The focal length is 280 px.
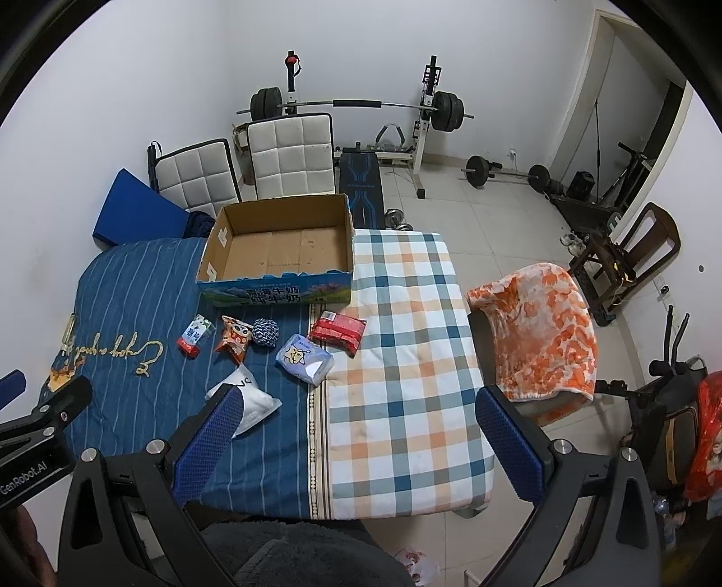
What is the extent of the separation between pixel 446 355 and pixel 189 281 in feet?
2.200

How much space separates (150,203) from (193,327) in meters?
0.737

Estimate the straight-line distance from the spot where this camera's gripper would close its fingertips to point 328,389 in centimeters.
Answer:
42.4

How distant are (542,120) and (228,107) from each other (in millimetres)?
2790

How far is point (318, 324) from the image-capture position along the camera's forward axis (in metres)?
0.579

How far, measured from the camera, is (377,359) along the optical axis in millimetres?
566

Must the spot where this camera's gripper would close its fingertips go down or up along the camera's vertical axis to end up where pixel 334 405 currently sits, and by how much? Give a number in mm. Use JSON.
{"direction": "down", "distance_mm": 153}

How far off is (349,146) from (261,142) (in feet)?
4.171

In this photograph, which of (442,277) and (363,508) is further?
(442,277)

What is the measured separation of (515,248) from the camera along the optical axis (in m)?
1.843

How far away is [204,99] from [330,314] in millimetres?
1706

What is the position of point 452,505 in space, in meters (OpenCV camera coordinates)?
(0.180, 0.384, 0.415)

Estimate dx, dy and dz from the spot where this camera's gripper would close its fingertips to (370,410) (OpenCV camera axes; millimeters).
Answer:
(20, 162, 382)

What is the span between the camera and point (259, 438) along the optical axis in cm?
46.8

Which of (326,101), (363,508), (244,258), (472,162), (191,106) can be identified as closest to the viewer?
(363,508)

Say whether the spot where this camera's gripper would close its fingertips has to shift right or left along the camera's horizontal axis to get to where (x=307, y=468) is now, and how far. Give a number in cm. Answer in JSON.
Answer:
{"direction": "left", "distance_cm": 9.7}

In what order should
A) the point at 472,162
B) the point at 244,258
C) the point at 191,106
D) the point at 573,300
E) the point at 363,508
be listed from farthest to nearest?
1. the point at 472,162
2. the point at 191,106
3. the point at 244,258
4. the point at 573,300
5. the point at 363,508

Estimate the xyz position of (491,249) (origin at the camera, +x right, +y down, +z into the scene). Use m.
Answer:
(0.948, -0.416, 1.812)

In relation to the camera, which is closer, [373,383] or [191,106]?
[373,383]

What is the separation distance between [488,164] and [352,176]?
123.3cm

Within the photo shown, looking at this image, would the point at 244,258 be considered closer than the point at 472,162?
Yes

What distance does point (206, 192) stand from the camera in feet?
3.531

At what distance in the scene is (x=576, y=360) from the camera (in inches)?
18.89

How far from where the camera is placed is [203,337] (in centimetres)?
55.9

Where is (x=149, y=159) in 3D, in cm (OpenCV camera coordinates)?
(-95.0, -66.9, 86.0)

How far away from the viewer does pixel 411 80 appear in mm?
1641

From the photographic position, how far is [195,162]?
3.147 feet
